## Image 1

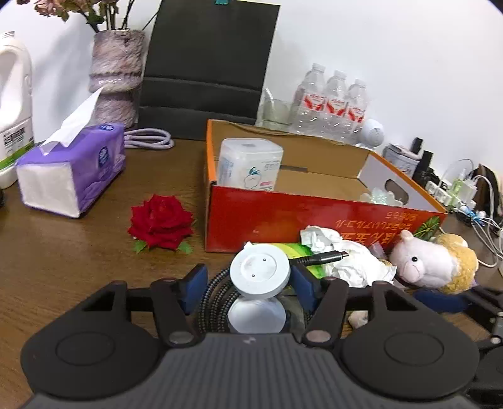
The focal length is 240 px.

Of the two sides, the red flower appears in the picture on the left.
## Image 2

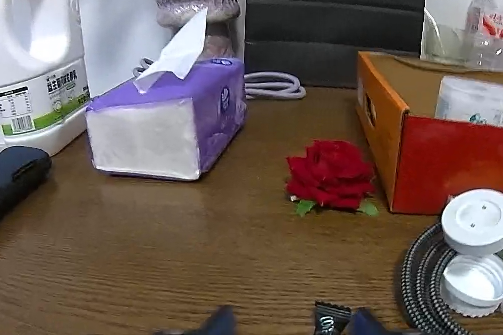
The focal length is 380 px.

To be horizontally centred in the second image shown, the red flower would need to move left.
